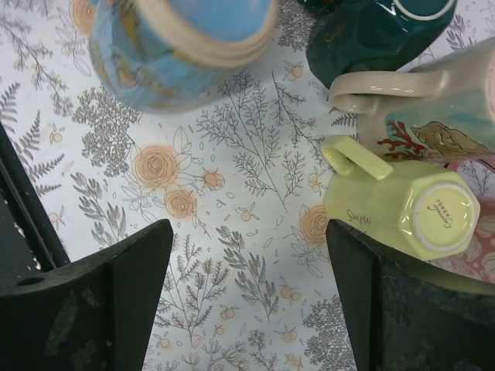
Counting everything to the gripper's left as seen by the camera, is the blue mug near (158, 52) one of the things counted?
yes
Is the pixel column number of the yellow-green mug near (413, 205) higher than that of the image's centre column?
yes
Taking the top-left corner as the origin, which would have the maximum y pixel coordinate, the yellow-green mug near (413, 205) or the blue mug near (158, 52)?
the yellow-green mug
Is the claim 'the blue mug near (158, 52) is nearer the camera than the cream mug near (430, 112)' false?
no
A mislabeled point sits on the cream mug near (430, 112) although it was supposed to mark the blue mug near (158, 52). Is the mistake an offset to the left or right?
right
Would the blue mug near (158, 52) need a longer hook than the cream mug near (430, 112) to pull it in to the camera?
no
